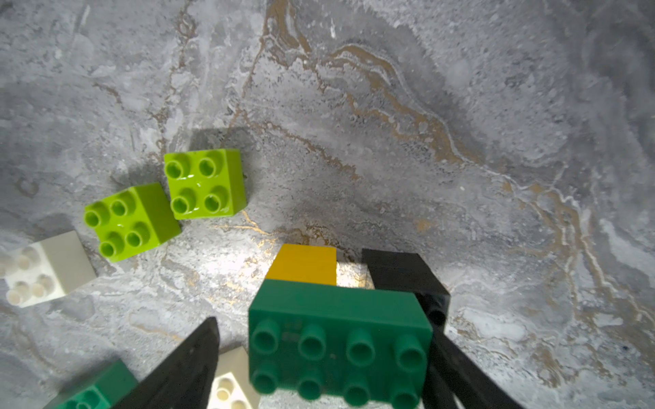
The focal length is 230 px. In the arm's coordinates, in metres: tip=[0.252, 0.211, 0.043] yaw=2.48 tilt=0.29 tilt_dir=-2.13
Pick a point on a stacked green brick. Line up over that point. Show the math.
Stacked green brick: at (337, 358)
Spot straight below the gripper: (318, 330)
Error right in the picture ≈ 0.006 m
Error up in the picture ≈ 0.009 m, ignoring height (the point only appears below the landing spot because of the viewpoint)
Picture right, in the arm's axes = (cos(yaw), sin(yaw)) = (cos(2.48), sin(2.48)) = (-0.789, 0.614)
Picture up, in the arm's axes = (-sin(yaw), cos(yaw)) = (-0.614, -0.789)
Move = error right * picture right + error up * picture up = 0.006 * (-0.789, 0.614) + 0.009 * (-0.614, -0.789) = (-0.010, -0.003) m
Target = tip + move = (0.252, 0.211) + (-0.010, -0.003) = (0.242, 0.208) m
Distance to move = sqrt((-0.010)^2 + (-0.003)^2) = 0.010 m
Lined up already (within 0.02 m)? 0.010 < 0.02, so yes
